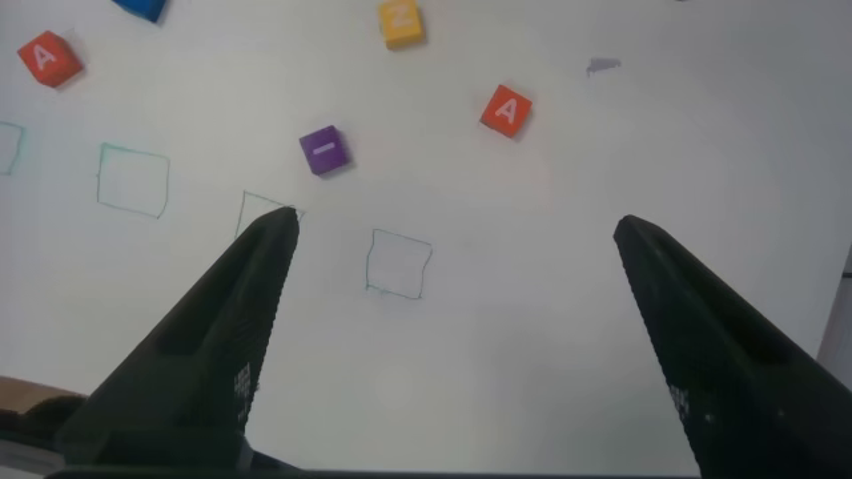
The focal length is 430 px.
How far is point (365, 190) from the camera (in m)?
0.356
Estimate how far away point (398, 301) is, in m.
0.359
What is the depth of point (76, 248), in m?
0.356
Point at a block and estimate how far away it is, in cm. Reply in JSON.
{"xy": [48, 57], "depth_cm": 33.4}
